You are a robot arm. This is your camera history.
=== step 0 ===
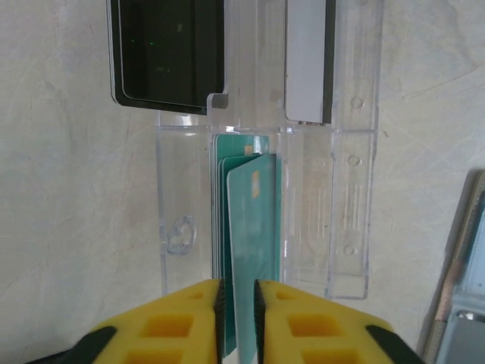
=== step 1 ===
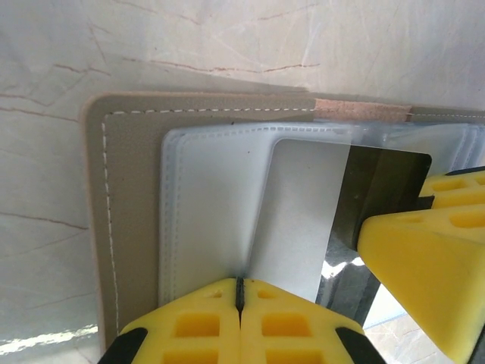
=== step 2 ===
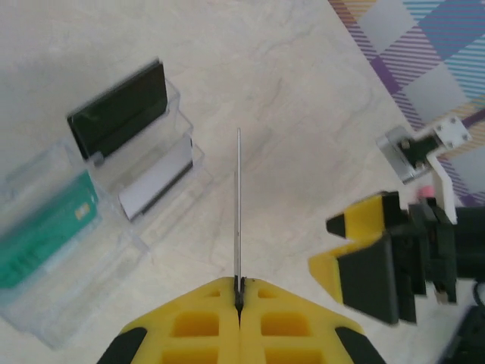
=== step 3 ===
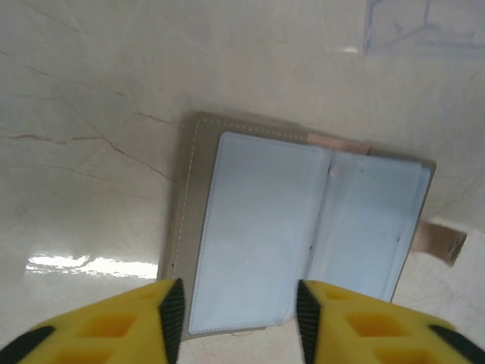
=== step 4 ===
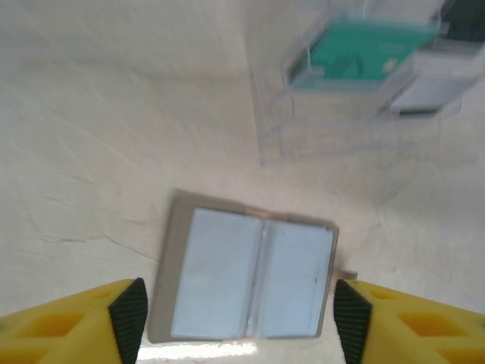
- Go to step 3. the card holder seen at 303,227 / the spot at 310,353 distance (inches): 3
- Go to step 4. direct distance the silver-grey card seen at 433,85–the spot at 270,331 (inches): 9
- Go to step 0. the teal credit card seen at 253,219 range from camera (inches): 5
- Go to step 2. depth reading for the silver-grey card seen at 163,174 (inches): 10
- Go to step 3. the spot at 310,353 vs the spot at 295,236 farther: spot at 295,236
